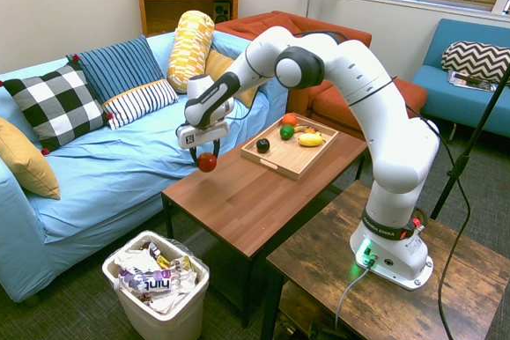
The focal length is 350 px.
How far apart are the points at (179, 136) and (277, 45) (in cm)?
53.0
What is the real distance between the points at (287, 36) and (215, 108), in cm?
30.2
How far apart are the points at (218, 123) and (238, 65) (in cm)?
34.8
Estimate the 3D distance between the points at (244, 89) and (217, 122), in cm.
30.8
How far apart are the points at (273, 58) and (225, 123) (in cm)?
44.1
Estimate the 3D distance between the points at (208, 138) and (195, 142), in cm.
5.0
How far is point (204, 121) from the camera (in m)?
1.096
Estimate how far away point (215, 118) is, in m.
1.131
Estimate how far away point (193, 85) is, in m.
1.176
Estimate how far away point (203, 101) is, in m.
1.063
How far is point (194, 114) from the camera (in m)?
1.094
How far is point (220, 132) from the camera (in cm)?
132.8
